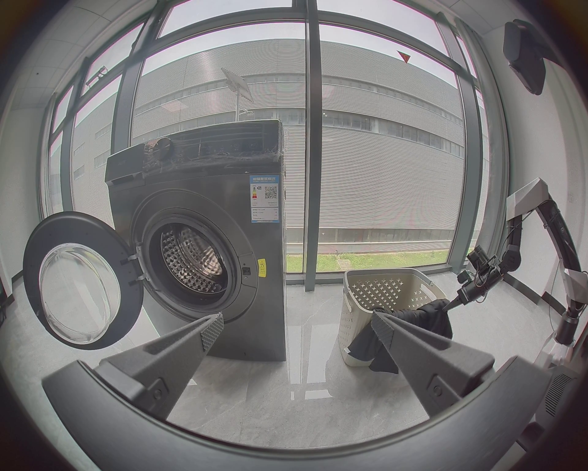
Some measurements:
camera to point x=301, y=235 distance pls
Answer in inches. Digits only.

41.1

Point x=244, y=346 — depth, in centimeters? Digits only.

51.2

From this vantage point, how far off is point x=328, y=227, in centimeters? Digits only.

106.1

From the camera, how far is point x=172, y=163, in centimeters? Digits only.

30.6

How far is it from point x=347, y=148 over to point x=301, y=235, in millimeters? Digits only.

635

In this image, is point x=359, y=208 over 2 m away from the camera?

No.

